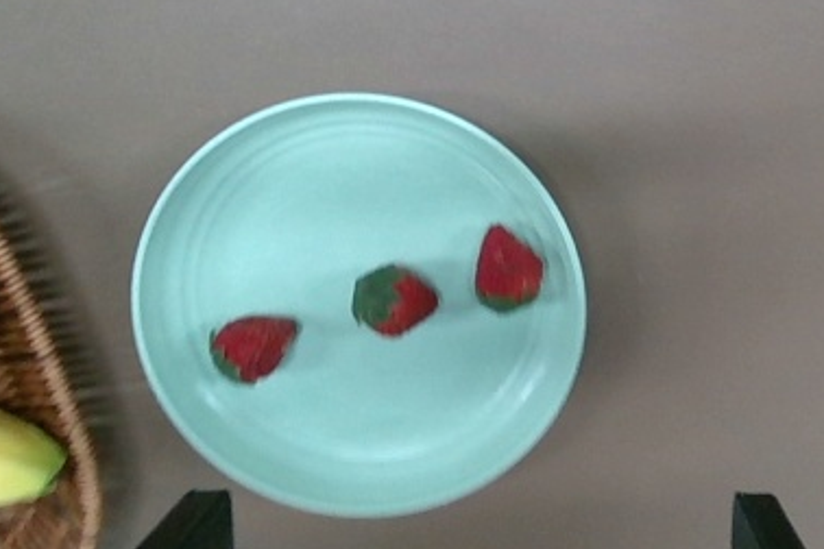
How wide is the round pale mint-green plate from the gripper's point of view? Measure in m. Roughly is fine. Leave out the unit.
0.20
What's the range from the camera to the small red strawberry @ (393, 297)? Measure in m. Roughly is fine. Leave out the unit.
0.36
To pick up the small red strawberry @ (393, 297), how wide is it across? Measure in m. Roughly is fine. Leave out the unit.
0.03
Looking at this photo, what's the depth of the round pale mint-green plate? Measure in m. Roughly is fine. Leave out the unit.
0.38
